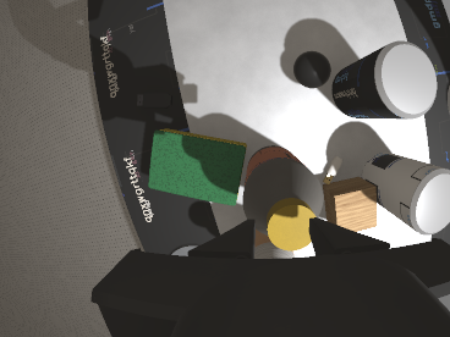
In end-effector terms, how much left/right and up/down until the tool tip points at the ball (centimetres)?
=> 4.1 cm to the right and 11.0 cm up
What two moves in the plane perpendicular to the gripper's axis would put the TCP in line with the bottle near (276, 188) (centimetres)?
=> 0.1 cm to the left and 1.1 cm up
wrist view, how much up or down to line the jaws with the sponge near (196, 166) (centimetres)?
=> 0.9 cm up
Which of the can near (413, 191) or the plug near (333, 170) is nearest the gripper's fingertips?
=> the can
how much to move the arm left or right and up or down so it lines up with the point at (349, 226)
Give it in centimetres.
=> 8.7 cm to the right and 6.0 cm down
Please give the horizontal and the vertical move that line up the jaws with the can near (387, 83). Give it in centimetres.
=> 8.5 cm to the right and 8.6 cm up
